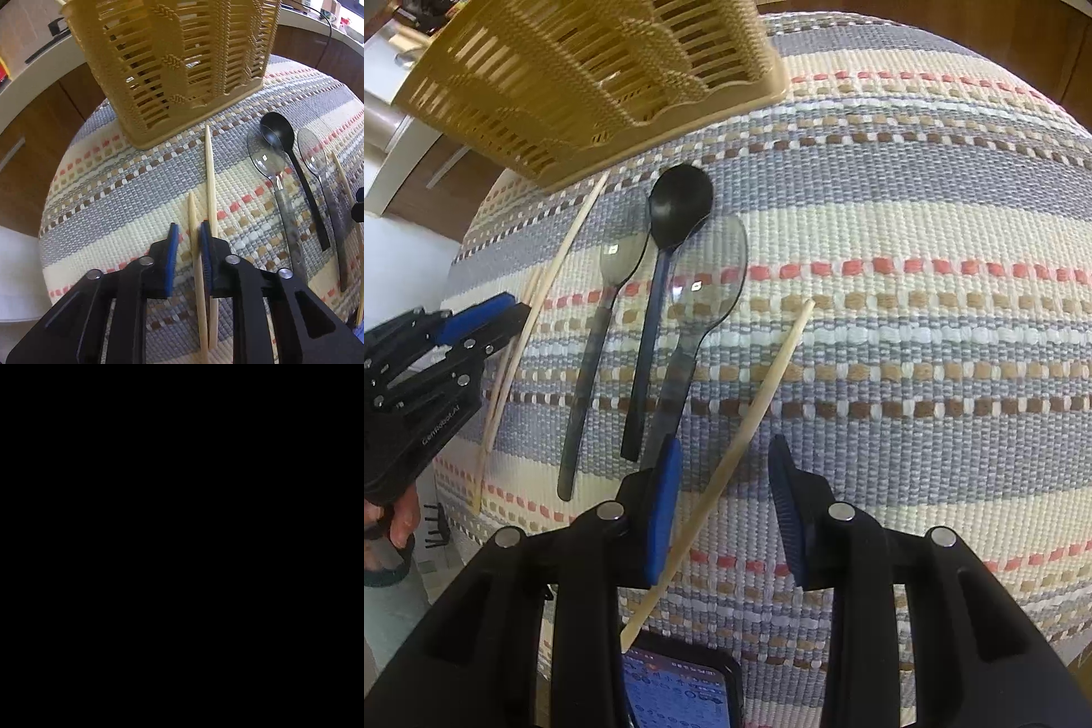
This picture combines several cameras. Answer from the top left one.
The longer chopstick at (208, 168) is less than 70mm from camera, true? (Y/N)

N

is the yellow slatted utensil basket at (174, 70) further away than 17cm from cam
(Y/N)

N

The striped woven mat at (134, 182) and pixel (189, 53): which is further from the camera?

The more distant is the striped woven mat at (134, 182).

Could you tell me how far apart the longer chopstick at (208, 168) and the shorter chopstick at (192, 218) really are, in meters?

roughly 0.043m

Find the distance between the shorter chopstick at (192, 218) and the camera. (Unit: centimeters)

Its depth is about 12.3cm.

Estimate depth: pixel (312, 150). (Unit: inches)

5.3in from the camera.

